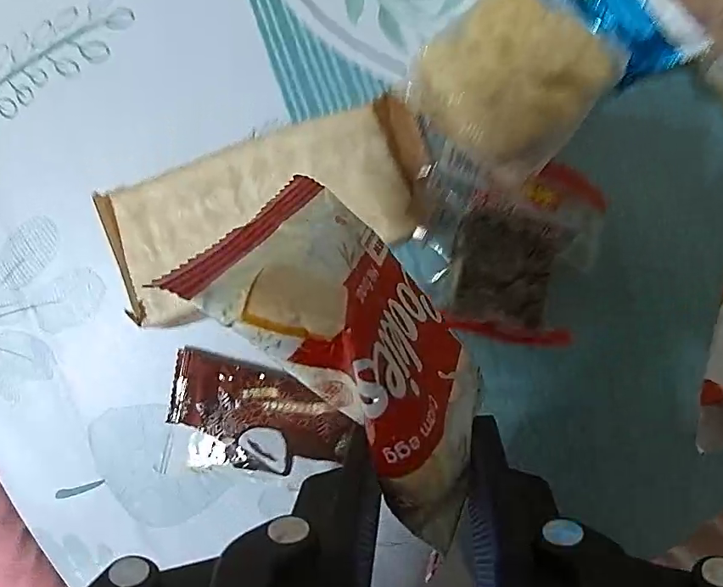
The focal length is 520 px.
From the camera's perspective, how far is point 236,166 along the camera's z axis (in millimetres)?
210

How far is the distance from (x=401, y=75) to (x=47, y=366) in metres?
0.21

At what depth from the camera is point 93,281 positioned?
213 mm

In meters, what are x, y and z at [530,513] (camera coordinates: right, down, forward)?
(0.028, 0.038, 0.081)

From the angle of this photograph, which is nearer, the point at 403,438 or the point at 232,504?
the point at 403,438

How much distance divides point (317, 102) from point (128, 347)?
0.14 meters

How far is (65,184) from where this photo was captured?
207mm

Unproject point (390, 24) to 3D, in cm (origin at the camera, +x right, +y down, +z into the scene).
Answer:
(1.1, -11.9, 21.0)

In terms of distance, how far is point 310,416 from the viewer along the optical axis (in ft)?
0.68

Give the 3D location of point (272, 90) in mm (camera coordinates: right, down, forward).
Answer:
(-39, -86, 210)

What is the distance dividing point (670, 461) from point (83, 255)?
320 millimetres

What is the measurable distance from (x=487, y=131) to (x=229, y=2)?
12.9cm

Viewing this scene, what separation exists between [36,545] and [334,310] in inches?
10.04

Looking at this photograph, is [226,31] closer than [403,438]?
No

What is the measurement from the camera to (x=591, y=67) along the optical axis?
19.0cm

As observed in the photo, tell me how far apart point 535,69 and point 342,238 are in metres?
0.14

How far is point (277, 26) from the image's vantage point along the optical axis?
0.21 metres

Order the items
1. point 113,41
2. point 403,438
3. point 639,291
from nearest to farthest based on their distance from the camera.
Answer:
1. point 403,438
2. point 113,41
3. point 639,291

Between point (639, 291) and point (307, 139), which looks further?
point (639, 291)

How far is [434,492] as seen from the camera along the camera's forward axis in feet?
0.34

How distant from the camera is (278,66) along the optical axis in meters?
0.21

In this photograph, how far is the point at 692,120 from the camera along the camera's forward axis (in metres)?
0.23

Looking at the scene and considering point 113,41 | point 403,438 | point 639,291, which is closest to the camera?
point 403,438
